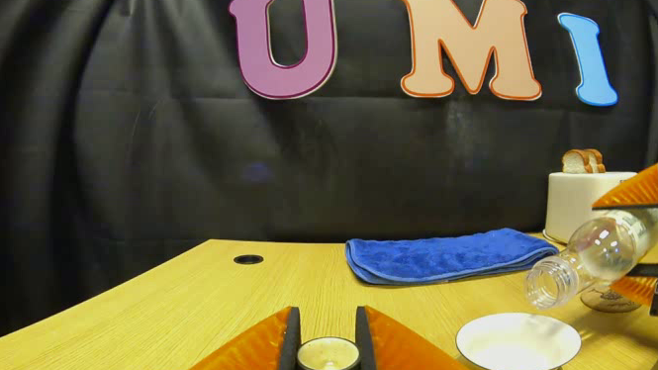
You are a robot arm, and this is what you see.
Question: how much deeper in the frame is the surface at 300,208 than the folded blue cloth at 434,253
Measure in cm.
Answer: 19.8 centimeters.

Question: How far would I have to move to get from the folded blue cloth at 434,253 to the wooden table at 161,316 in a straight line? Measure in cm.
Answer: 40.2 centimeters.

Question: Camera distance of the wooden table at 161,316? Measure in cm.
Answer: 30.4 centimeters.

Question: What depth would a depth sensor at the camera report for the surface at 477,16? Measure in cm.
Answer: 56.9 centimeters.

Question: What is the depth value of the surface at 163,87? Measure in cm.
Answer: 61.7 centimeters.

